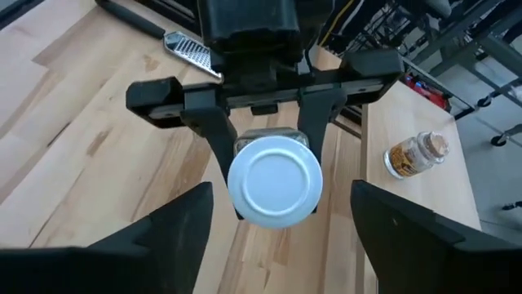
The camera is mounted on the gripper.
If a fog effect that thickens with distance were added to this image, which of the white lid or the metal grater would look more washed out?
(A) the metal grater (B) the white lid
A
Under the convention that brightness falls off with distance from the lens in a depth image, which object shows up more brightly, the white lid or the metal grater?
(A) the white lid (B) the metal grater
A
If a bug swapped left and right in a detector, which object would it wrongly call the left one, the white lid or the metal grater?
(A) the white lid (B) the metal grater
A
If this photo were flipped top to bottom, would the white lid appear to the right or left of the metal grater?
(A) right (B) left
A
